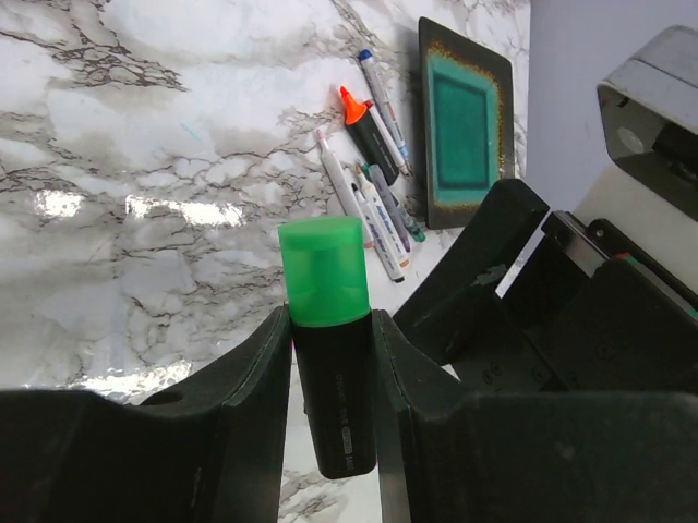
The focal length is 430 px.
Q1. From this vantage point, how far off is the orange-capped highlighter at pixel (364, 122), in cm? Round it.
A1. 36 centimetres

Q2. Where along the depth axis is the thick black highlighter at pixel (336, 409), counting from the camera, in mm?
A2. 149 millimetres

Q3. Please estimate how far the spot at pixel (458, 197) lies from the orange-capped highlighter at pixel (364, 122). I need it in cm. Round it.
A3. 17 centimetres

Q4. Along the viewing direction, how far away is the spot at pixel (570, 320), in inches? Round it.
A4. 6 inches

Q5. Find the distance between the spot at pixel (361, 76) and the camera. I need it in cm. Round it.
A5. 38 centimetres

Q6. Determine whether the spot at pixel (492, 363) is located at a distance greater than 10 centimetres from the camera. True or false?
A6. true

